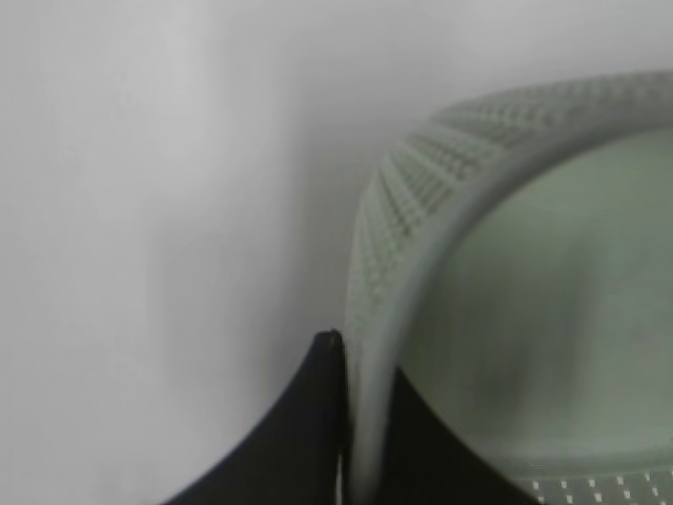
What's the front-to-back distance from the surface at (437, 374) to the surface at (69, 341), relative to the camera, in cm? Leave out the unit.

2.9

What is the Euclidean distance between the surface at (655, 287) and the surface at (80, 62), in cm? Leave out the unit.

20.6

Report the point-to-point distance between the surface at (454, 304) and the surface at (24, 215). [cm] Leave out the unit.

15.7

